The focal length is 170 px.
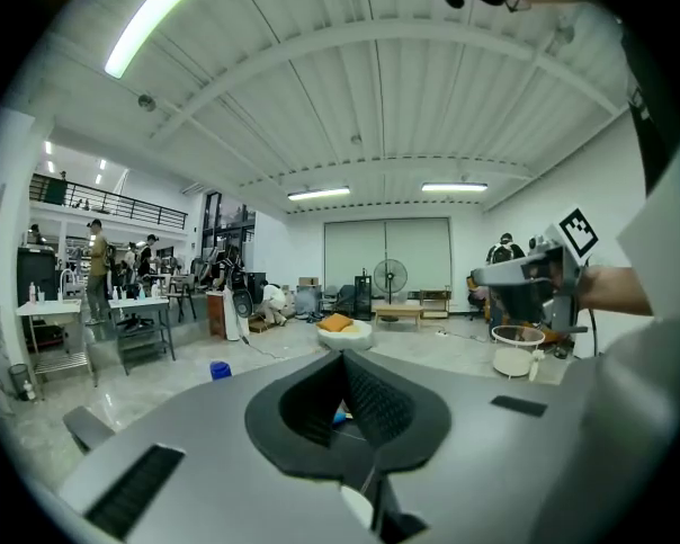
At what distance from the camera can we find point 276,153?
7.082 feet

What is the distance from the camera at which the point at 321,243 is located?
477.1cm

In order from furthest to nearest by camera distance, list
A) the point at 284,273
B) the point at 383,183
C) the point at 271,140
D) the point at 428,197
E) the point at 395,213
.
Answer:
the point at 284,273 > the point at 395,213 > the point at 428,197 > the point at 383,183 > the point at 271,140

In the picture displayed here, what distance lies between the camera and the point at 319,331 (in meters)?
2.51

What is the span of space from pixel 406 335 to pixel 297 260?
3522mm

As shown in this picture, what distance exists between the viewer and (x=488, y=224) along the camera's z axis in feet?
12.28

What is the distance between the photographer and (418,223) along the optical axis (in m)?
4.32

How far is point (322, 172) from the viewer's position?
2627mm

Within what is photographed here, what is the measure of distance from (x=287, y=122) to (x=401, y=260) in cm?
389.1

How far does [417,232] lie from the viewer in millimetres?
4323

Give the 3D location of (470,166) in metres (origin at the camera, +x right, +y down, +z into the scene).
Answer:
(2.068, -1.689, 2.043)

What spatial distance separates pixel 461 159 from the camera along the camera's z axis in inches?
80.67

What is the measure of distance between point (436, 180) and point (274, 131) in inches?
117.37

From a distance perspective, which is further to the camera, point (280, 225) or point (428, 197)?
point (280, 225)

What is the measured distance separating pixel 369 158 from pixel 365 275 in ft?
8.64

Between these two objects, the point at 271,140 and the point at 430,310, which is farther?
the point at 430,310

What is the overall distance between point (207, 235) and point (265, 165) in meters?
5.35

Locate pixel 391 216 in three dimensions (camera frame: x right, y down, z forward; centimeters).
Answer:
(137.8, -149.0, 434.8)

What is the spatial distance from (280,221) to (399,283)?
3.70 metres

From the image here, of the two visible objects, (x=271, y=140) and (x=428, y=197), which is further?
(x=428, y=197)

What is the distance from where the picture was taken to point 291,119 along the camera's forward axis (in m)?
1.55

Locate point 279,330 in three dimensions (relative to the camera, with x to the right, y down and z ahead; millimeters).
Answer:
(-1168, 1138, 3107)

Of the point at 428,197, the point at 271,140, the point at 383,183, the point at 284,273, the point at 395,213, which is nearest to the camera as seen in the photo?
the point at 271,140
